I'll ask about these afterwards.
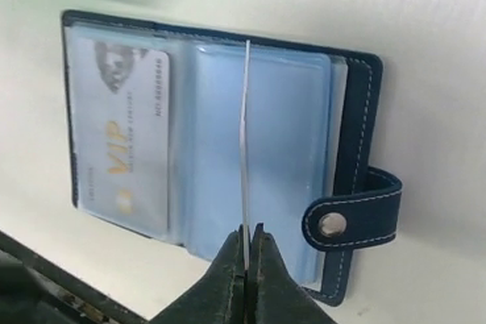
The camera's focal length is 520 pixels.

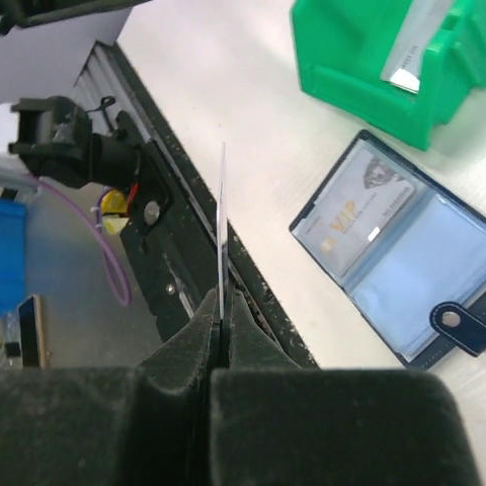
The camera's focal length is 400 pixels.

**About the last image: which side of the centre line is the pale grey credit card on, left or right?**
Right.

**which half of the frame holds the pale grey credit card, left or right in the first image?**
Left.

